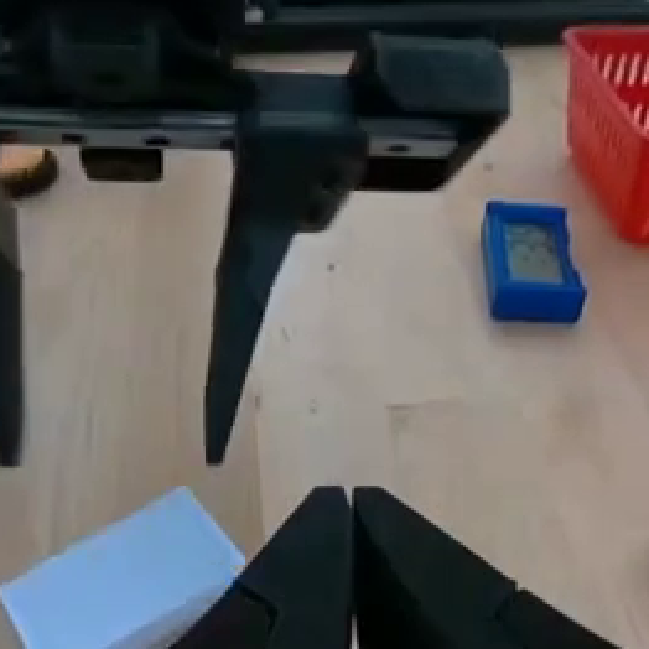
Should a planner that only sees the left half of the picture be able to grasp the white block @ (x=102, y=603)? Yes
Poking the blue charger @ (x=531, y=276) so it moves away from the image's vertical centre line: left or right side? Left
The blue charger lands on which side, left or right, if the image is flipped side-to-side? Left
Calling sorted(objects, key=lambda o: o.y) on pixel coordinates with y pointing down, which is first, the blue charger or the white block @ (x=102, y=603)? The blue charger
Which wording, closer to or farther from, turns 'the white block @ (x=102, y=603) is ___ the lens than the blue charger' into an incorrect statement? Farther from
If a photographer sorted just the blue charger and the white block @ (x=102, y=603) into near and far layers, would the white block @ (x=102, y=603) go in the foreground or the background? The foreground
